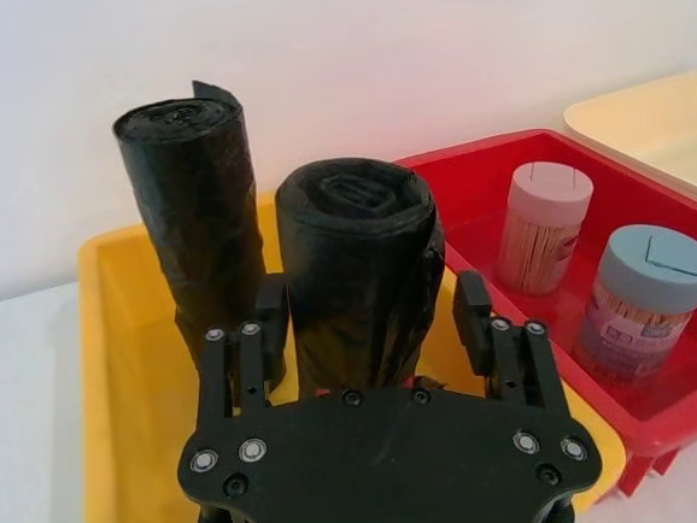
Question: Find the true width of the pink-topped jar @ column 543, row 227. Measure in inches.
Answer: It measures about 2.1 in.

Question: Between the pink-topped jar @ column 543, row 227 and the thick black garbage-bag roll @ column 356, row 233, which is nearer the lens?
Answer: The thick black garbage-bag roll is nearer.

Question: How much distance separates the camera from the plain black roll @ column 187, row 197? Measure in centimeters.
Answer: I'd say 18.5 cm.

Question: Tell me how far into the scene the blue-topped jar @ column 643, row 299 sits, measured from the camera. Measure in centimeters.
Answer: Approximately 25.7 cm.

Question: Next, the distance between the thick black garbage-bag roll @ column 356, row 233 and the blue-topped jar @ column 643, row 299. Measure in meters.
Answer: About 0.195 m apart.

